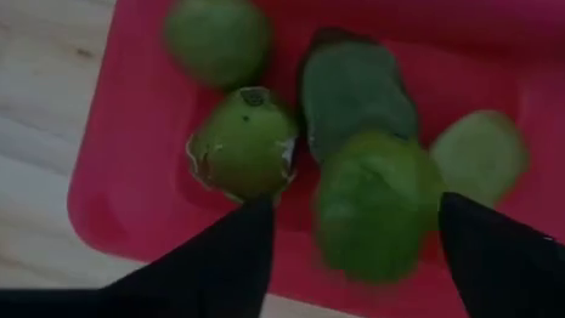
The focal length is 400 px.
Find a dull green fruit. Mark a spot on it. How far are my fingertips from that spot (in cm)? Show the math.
Where the fingertips would meet: at (363, 208), depth ≈ 10.9 cm
Dull green fruit: at (479, 149), depth ≈ 15.8 cm
Ahead = object depth − fingertip depth = 15.8 − 10.9 = 4.9 cm
Right of the fingertips ≈ 5.1 cm
Down from the fingertips ≈ -1.5 cm
Distance = √(ahead² + right² + down²) = √(4.9² + 5.1² + (-1.5)²) = 7.2 cm
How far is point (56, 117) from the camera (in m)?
0.215
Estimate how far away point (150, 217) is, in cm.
17.2
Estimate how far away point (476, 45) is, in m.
0.193
